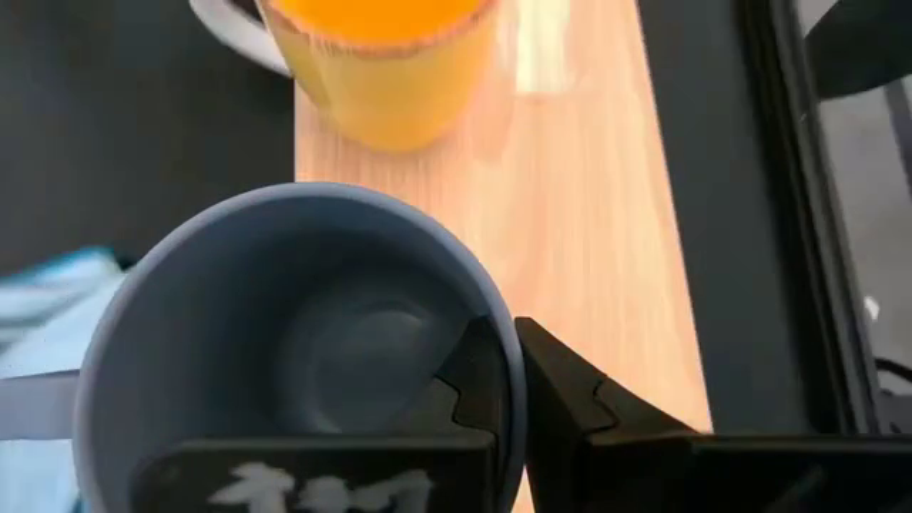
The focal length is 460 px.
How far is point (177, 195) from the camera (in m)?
0.266
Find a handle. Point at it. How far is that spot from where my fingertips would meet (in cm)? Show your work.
Where the fingertips would meet: pixel (504, 336), depth ≈ 10.9 cm
Handle: pixel (36, 399), depth ≈ 9.2 cm
Forward = object depth − fingertip depth = 9.2 − 10.9 = -1.7 cm
Right of the fingertips ≈ -9.7 cm
Down from the fingertips ≈ 1.0 cm
Total distance = √(forward² + right² + down²) = √((-1.7)² + (-9.7)² + 1.0²) = 9.9 cm
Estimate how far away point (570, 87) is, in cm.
25.4
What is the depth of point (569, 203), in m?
0.240
